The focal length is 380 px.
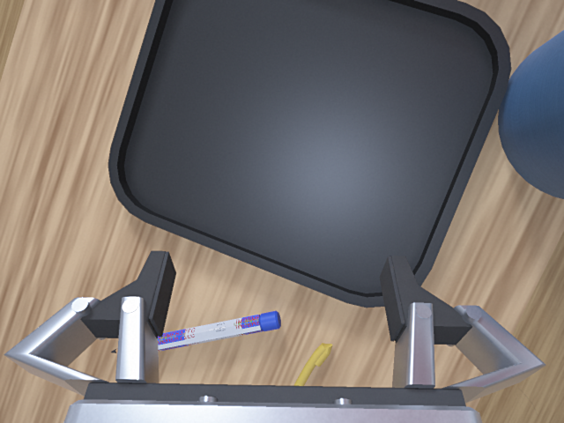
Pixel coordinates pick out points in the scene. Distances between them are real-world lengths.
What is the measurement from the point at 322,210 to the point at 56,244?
0.536 feet

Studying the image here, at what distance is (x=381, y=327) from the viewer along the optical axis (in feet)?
0.686

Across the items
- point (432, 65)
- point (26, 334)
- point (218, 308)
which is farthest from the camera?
point (26, 334)

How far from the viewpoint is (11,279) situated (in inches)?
9.53

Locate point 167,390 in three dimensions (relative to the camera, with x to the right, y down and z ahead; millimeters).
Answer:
(-30, 47, 102)

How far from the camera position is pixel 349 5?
0.650ft

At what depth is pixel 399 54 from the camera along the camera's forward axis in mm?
196

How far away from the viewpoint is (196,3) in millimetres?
210

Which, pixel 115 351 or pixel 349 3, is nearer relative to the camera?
pixel 349 3

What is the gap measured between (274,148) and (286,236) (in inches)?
1.91

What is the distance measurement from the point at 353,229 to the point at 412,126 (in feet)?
0.200

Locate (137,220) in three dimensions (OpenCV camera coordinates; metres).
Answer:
(-0.085, 0.005, 0.227)

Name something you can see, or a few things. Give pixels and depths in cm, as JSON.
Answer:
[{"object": "tray", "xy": [309, 131], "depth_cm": 20.5}, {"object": "pencil", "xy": [218, 330], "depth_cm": 21.3}]

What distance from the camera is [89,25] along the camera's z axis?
224mm

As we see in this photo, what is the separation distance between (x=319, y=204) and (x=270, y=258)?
0.133 feet

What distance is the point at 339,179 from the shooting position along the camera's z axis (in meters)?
0.204

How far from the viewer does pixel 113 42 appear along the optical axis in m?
0.222

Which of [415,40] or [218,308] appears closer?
[415,40]
